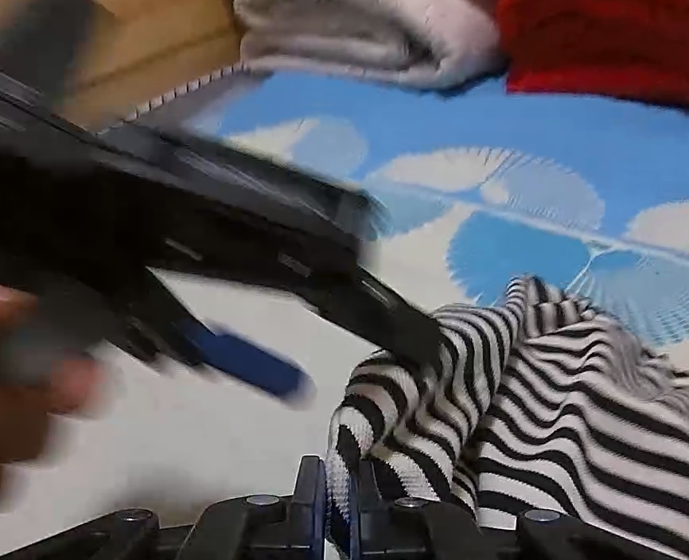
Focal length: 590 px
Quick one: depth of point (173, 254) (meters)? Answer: 0.160 m.
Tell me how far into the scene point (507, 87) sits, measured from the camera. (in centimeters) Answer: 90.4 cm.
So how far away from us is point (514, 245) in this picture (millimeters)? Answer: 525 mm.
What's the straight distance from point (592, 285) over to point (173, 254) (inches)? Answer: 15.4 in.
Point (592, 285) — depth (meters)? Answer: 0.461 m.
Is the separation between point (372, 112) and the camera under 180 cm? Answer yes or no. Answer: Yes.
